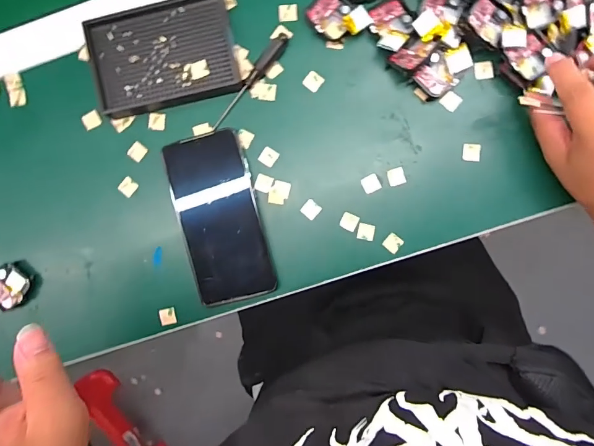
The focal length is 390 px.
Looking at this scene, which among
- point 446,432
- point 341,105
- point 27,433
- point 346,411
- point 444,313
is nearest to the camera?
point 27,433

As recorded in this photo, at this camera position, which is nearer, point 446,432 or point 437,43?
point 446,432

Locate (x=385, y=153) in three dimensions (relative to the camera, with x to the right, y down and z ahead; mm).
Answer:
(86, -68, 381)

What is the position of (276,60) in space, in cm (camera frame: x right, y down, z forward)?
(-2.0, -15.8, 38.1)

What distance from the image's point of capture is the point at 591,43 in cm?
34.0

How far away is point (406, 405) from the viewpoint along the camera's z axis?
31.0 cm

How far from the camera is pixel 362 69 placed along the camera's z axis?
378 mm

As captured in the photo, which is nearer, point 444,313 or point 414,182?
point 414,182

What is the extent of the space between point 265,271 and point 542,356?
1.083ft

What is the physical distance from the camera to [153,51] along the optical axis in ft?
1.232

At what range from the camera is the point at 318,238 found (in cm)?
38.8

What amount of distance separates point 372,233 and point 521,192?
0.477 ft

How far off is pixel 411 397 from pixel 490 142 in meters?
0.244

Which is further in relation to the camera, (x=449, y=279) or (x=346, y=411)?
(x=449, y=279)

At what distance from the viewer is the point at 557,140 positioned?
0.341m

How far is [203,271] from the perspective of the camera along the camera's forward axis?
383 millimetres

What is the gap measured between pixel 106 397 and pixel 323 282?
3.000ft

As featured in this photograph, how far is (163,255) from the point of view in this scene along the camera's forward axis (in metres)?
0.395

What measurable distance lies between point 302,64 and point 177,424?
1085mm

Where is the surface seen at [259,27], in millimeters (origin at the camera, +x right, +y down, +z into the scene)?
(-37, -192, 385)

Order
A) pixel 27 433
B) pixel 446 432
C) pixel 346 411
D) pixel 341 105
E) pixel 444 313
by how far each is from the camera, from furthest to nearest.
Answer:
pixel 444 313, pixel 341 105, pixel 346 411, pixel 446 432, pixel 27 433

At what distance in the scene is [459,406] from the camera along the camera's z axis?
0.298 meters

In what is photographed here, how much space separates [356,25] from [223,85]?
0.136 m
